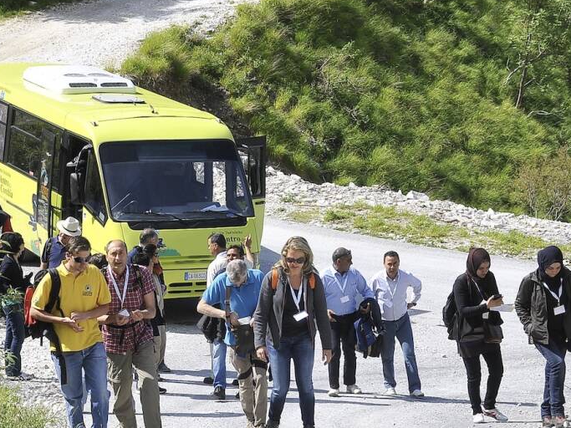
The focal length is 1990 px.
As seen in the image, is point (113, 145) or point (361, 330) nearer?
point (361, 330)

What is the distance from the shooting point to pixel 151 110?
2892 centimetres

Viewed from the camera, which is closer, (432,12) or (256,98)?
(256,98)

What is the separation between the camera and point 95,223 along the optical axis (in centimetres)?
2630

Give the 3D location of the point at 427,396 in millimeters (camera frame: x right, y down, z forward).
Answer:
(1560, 2006, 21864)

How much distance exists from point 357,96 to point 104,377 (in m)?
46.9

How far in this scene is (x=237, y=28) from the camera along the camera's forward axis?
6138 centimetres

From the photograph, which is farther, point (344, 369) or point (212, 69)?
point (212, 69)

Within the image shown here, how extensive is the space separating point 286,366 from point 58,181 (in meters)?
11.6

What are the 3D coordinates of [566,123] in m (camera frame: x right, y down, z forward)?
(9.89, -3.19, 70.22)

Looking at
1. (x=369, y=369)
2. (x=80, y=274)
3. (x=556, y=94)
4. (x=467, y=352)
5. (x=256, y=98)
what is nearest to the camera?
(x=80, y=274)

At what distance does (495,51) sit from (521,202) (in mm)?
18584

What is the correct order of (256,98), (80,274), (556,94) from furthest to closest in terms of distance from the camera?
(556,94) > (256,98) > (80,274)

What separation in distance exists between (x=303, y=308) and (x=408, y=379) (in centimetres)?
499

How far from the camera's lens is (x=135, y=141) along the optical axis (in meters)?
26.7

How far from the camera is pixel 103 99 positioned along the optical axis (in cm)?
2978

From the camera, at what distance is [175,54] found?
56617 millimetres

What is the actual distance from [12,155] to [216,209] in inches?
245

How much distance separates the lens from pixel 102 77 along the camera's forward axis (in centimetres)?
3202

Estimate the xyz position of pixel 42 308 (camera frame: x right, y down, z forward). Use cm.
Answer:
(-195, 75, 1589)

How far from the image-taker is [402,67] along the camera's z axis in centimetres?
6787

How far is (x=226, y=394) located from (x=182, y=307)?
25.6 feet

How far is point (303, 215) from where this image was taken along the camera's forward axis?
4284cm
